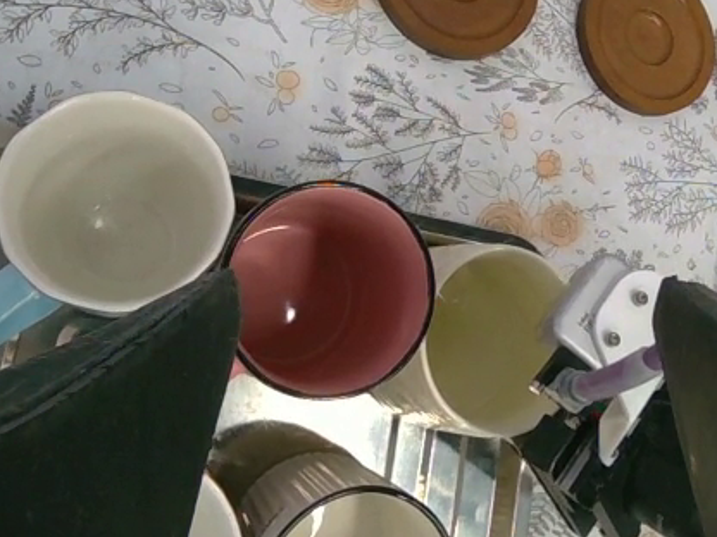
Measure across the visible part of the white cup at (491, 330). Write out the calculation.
True span ≈ 9.4 cm
Opposite edges: (450, 431), (525, 252)
Apparent span = √((525 − 450)² + (431 − 252)²) = 194 px
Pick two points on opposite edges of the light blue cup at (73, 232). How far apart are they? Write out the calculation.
True span ≈ 7.5 cm
Opposite edges: (43, 118), (96, 314)
Apparent span = √((96 − 43)² + (314 − 118)²) = 203 px
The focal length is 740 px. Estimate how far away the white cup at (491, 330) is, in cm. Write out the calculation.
Depth = focal length × true span ÷ apparent span = 740 × 9.4 ÷ 194 = 35.9 cm
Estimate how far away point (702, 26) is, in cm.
52.9
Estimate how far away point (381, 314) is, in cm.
35.7
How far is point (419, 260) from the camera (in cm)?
31.7
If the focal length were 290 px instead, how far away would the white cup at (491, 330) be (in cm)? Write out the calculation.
Depth = focal length × true span ÷ apparent span = 290 × 9.4 ÷ 194 = 14.1 cm
